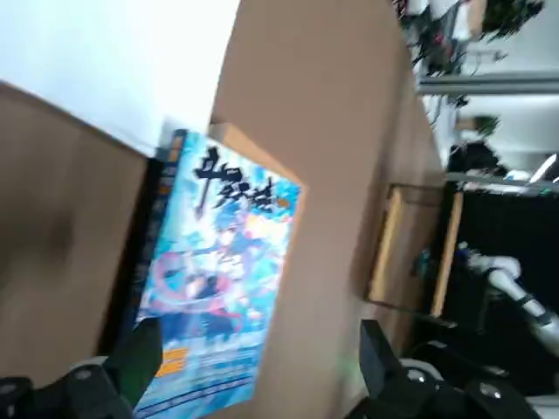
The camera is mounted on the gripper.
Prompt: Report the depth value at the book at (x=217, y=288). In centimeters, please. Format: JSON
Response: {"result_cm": 26.7}

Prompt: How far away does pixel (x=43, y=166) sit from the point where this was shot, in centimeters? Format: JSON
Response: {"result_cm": 18.0}

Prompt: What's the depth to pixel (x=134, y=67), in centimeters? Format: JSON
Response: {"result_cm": 21.3}

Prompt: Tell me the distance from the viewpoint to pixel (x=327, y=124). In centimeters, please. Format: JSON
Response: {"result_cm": 47.6}

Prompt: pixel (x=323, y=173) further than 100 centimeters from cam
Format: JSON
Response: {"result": false}

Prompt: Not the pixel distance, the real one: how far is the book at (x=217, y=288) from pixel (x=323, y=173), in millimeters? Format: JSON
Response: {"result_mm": 277}

